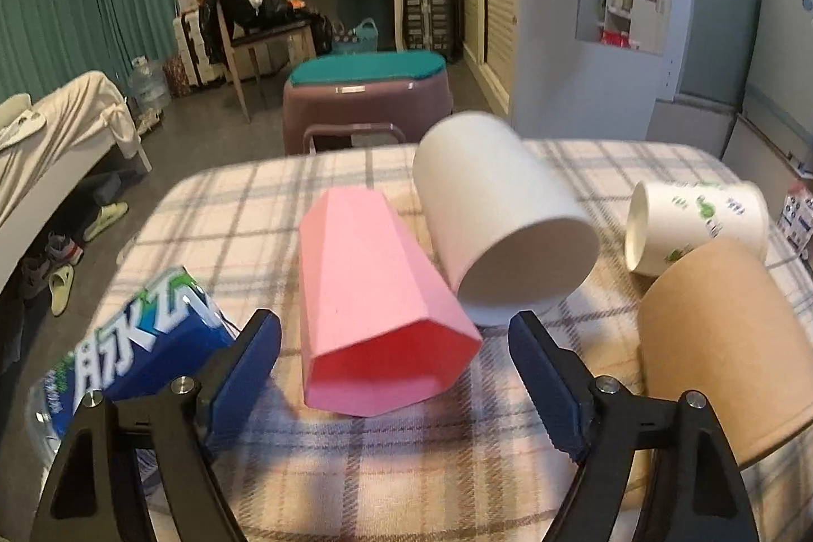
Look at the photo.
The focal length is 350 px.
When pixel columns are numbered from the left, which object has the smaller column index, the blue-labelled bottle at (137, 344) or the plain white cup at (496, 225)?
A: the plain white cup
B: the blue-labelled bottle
B
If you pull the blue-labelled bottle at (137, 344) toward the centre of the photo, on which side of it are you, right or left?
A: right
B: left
A
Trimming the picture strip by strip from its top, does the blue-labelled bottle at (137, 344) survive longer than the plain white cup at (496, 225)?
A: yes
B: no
A
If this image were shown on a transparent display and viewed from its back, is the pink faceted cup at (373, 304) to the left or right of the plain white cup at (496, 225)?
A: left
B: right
B
